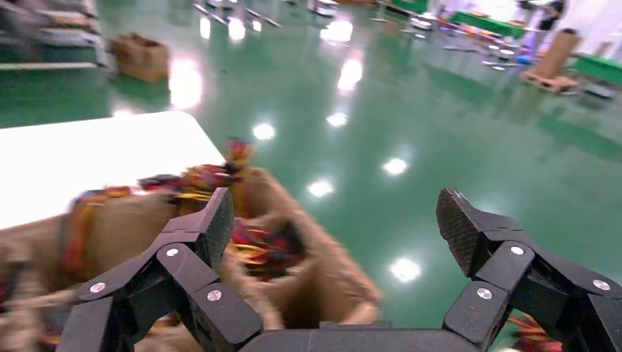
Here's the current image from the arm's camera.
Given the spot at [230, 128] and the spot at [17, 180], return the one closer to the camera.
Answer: spot at [17, 180]
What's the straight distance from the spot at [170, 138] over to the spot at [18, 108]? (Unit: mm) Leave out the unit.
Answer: 1898
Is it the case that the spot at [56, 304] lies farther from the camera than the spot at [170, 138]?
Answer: No
